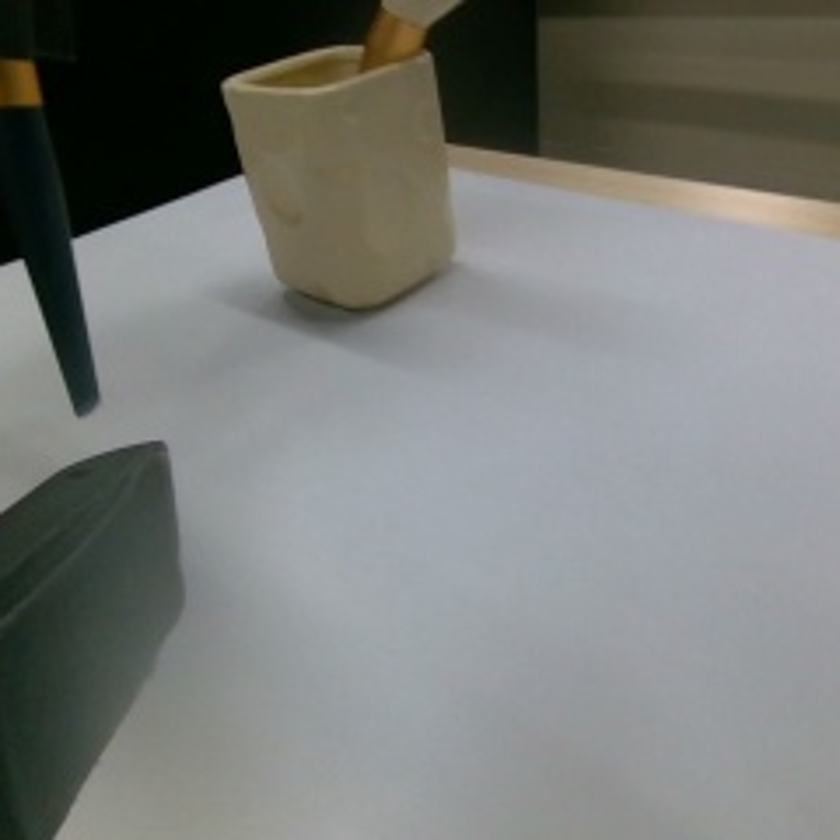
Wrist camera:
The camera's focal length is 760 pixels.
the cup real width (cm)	9.7
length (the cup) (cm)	13.9
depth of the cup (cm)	34.0
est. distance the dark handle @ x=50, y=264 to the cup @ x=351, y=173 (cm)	14.8
